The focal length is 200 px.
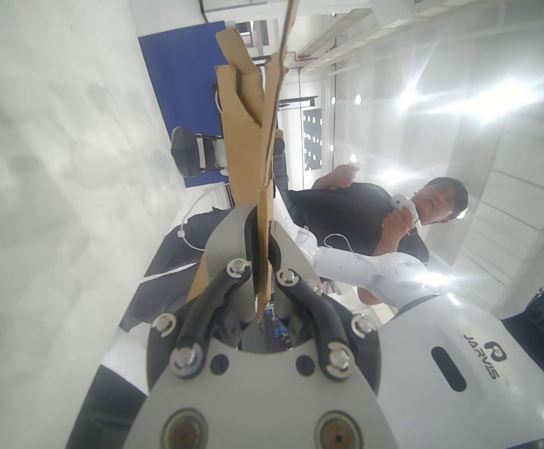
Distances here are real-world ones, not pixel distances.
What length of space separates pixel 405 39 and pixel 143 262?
6950 mm

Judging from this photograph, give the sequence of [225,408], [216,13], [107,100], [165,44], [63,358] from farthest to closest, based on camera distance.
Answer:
[216,13]
[165,44]
[107,100]
[63,358]
[225,408]

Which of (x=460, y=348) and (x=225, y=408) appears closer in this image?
(x=225, y=408)

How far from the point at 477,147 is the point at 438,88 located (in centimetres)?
149.8

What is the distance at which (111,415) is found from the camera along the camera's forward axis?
538 mm

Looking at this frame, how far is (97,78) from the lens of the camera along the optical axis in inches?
10.72

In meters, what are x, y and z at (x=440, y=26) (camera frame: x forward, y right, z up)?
(3.653, 3.657, 4.089)

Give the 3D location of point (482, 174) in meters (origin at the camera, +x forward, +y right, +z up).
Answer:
(3.745, 4.342, 0.980)

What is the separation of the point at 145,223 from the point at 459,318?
23.32 inches

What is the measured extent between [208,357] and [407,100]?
6520 millimetres

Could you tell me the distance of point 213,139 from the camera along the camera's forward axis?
28.9cm

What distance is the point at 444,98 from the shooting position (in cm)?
398.3

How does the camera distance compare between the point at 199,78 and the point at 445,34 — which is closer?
the point at 199,78

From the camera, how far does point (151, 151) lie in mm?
408

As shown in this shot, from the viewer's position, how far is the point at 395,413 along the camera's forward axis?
302mm

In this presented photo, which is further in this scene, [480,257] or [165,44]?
[480,257]

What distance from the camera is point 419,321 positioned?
14.92 inches

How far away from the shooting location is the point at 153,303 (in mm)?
860

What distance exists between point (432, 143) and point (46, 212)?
20.073 feet

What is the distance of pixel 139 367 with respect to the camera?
636 millimetres

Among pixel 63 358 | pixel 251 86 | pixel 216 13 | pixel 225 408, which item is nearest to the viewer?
pixel 225 408

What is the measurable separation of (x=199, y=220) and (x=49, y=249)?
2.613 ft

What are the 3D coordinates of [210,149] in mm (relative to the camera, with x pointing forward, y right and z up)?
(281, -75, 104)
